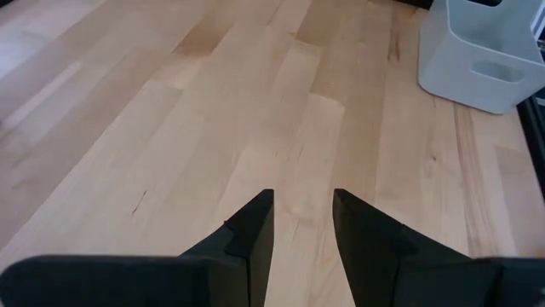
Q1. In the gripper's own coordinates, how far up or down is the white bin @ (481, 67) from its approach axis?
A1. The up/down offset of the white bin @ (481, 67) from the tool axis, in the tool frame, is 44 mm up.

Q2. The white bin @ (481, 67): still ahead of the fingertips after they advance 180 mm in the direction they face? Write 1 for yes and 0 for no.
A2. 1

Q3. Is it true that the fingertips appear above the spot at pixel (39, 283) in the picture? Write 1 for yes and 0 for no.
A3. 1.

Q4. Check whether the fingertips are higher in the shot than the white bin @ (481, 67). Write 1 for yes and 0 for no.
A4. 0.

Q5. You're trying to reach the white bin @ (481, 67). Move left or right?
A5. Relative to the gripper, the white bin @ (481, 67) is on the right.

